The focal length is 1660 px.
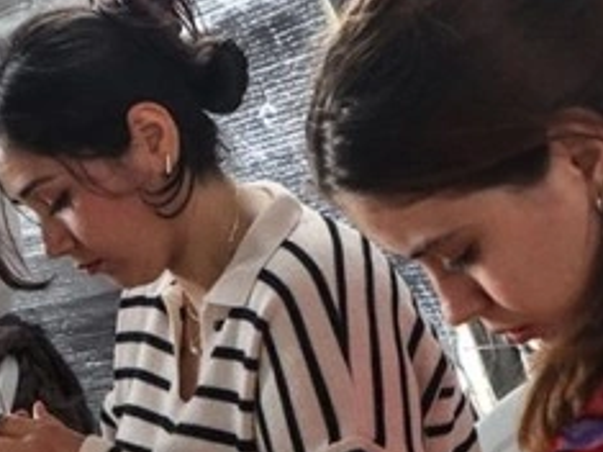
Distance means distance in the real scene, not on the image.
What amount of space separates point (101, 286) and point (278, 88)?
0.60 meters

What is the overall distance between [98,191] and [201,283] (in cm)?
13

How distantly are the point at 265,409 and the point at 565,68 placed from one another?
497 millimetres

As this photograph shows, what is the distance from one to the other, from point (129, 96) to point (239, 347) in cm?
23

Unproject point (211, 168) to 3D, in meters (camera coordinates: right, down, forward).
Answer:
(-0.08, -0.05, 1.45)

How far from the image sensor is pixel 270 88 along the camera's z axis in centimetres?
225

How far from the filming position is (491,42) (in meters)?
0.89

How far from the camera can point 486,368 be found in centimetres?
213

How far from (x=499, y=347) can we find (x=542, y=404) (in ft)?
3.66

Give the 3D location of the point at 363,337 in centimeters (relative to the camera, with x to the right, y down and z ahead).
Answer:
(5, 9, 131)

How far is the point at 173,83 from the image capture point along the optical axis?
1.42 metres

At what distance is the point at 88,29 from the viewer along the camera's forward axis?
1396mm

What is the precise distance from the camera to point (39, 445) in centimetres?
130

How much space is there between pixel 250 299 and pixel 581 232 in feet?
1.52

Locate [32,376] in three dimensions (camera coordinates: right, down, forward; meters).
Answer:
(-0.42, 0.23, 2.55)

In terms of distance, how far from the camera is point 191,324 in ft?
4.83

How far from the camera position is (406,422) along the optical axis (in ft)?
4.35

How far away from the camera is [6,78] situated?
1.40m
